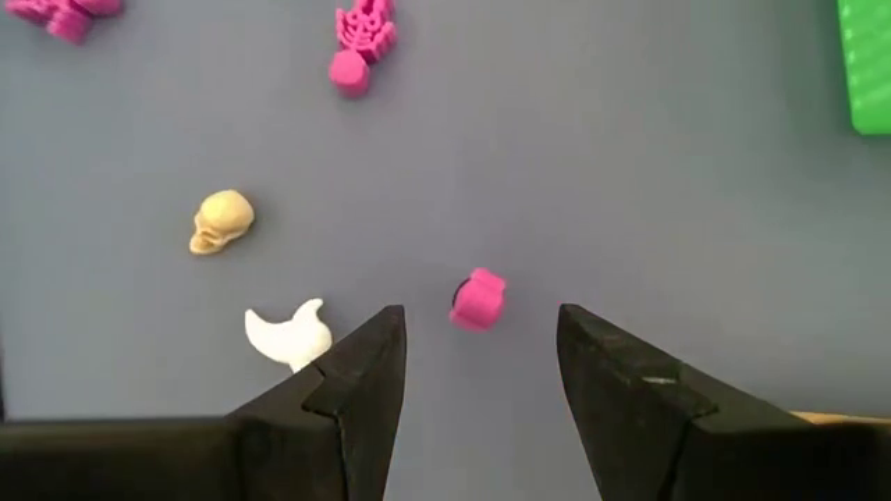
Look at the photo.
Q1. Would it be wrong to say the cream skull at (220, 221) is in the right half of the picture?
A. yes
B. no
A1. A

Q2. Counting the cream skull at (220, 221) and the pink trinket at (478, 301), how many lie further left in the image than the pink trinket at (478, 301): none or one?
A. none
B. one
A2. B

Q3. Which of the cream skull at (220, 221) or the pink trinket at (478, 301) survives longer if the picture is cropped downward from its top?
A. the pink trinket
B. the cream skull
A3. A

